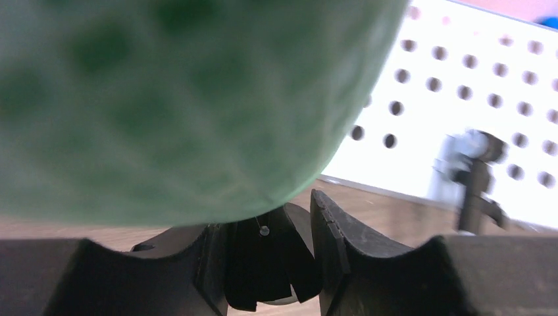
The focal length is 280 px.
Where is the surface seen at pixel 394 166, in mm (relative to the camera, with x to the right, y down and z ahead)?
(142, 9, 350)

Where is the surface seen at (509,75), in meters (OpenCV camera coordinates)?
(0.304, -0.110, 0.371)

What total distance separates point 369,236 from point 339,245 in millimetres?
16

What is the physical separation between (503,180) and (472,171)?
0.091m

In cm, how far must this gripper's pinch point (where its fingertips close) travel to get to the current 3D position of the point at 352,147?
22.1

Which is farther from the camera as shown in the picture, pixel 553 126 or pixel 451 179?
pixel 553 126

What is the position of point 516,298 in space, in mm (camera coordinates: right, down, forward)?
(26, 15, 30)

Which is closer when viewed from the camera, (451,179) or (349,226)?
(349,226)

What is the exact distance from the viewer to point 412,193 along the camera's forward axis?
1.143ft

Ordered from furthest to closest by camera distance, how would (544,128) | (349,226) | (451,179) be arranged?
(544,128), (451,179), (349,226)

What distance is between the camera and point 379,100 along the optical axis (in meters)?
0.355

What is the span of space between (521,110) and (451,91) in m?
0.098

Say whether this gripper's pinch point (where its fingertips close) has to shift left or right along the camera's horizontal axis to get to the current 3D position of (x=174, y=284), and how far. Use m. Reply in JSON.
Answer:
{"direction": "left", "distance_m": 0.016}

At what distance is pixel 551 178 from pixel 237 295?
45.2 centimetres

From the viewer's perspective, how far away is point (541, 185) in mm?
362

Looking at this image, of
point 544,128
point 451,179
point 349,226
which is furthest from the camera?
point 544,128

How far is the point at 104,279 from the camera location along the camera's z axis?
0.032 m

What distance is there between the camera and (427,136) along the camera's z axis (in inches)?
14.00

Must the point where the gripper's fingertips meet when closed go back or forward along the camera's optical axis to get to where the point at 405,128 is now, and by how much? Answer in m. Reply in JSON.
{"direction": "forward", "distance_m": 0.205}

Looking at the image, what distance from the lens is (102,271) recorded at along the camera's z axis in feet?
0.107

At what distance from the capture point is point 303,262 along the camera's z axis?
0.107 metres

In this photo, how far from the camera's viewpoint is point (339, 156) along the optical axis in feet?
1.134

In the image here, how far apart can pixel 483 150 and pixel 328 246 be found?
0.312 metres

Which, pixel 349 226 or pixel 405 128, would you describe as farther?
pixel 405 128

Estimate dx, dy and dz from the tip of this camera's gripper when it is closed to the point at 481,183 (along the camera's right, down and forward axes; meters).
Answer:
(0.221, 0.008, 0.153)

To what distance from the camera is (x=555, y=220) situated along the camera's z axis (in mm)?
358
